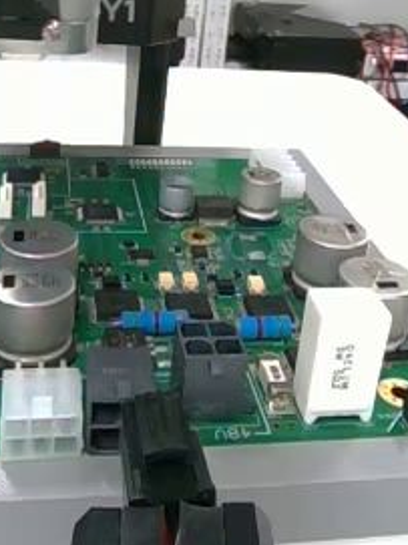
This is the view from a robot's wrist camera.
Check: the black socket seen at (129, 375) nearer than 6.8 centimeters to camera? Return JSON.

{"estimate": false}

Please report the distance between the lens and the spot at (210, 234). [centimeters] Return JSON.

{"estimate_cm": 22.4}

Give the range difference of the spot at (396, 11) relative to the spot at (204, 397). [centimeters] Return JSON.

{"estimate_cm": 276.1}

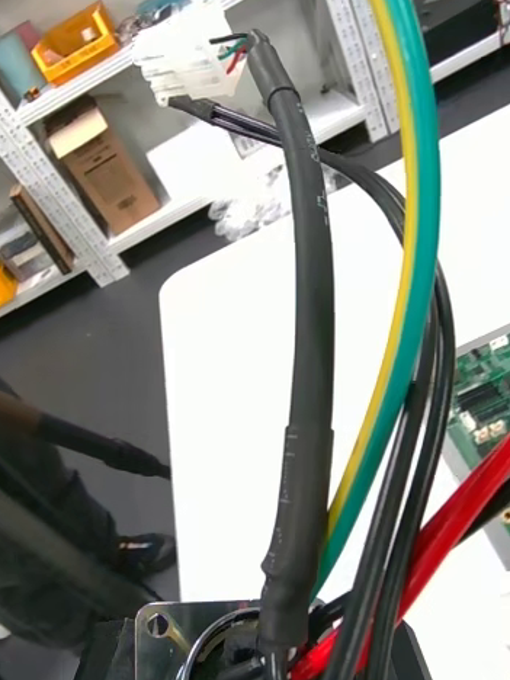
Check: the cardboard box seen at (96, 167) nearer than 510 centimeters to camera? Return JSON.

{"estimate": true}

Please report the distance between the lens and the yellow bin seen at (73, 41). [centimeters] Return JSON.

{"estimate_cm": 234.9}

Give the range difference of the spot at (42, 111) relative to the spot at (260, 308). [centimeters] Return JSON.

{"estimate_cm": 140.5}

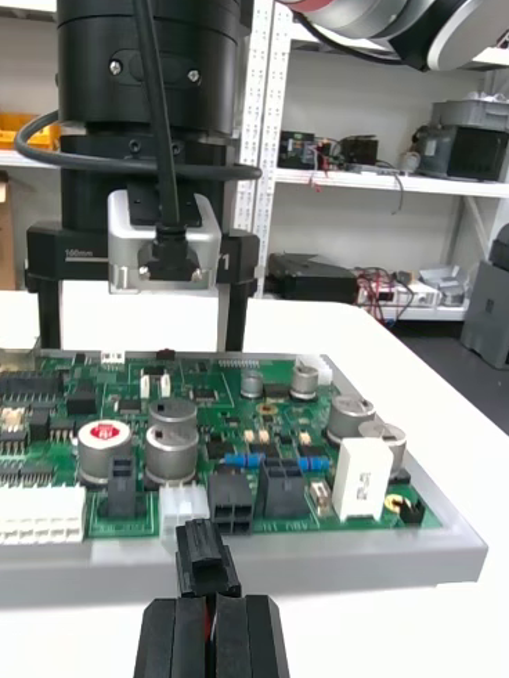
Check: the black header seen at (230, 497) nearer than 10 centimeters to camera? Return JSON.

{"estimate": false}

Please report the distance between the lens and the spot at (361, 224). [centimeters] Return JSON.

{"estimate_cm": 299.3}

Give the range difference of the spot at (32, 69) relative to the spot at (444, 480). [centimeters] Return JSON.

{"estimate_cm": 192.9}

